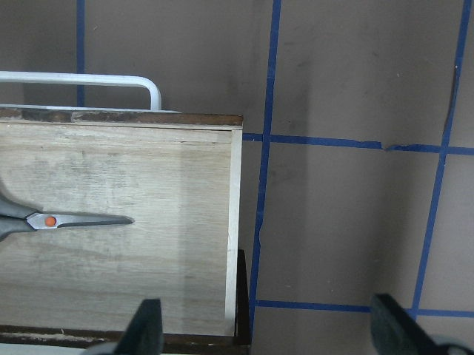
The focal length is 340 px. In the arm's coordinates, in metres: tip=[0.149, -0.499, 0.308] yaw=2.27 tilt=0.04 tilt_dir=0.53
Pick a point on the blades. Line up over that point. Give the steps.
Blades: at (67, 219)
Going straight down, the gripper lands at: (249, 191)
Offset right in the image ≈ -0.188 m
Offset up in the image ≈ -0.005 m
Image right, in the arm's axes = (cos(yaw), sin(yaw)) = (cos(2.27), sin(2.27)) = (-0.644, 0.765)
Image up, in the arm's axes = (-sin(yaw), cos(yaw)) = (-0.765, -0.644)
Move = offset right × image right + offset up × image up = -0.188 × (-0.644, 0.765) + (-0.005) × (-0.765, -0.644) = (0.125, -0.141) m
New position = tip + move = (0.149, -0.499) + (0.125, -0.141) = (0.274, -0.640) m
Distance to move = √(0.125² + (-0.141)²) = 0.188 m
Lined up to begin with (within 0.02 m)? 0.188 ≥ 0.02, so no
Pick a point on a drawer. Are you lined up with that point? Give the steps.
Drawer: at (233, 222)
Going straight down, the gripper lands at: (249, 191)
Offset right in the image ≈ -0.018 m
Offset up in the image ≈ -0.002 m
Image right, in the arm's axes = (cos(yaw), sin(yaw)) = (cos(2.27), sin(2.27)) = (-0.644, 0.765)
Image up, in the arm's axes = (-sin(yaw), cos(yaw)) = (-0.765, -0.644)
Move = offset right × image right + offset up × image up = -0.018 × (-0.644, 0.765) + (-0.002) × (-0.765, -0.644) = (0.013, -0.012) m
New position = tip + move = (0.149, -0.499) + (0.013, -0.012) = (0.162, -0.511) m
Distance to move = √(0.013² + (-0.012)²) = 0.018 m
Lined up (within 0.02 m)? 0.018 < 0.02, so yes
